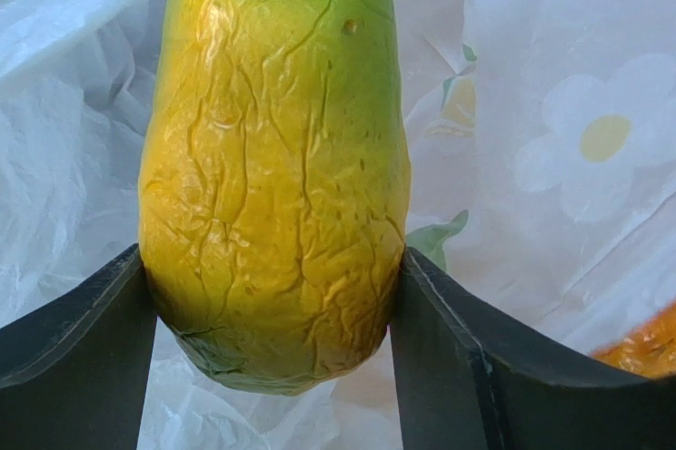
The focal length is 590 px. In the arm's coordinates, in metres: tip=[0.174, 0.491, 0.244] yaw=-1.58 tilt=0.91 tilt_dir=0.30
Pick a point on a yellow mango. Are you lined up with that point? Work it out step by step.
Yellow mango: pixel (274, 167)
Where the gripper would land if lowered vertically: (266, 253)
Offset right in the image ≈ 0.018 m
Offset up in the image ≈ 0.022 m
Image right, in the arm's axes = (cos(yaw), sin(yaw)) = (cos(-1.58), sin(-1.58)) = (-0.009, -1.000)
Image up, in the arm's axes = (-sin(yaw), cos(yaw)) = (1.000, -0.009)
Move = offset right * image right + offset up * image up = 0.018 * (-0.009, -1.000) + 0.022 * (1.000, -0.009) = (0.022, -0.018) m
Target = tip + move = (0.174, 0.491) + (0.022, -0.018) = (0.196, 0.473) m
Length of the move = sqrt(0.022^2 + (-0.018)^2) = 0.028 m
Lined up (within 0.02 m)? 0.028 >= 0.02, so no
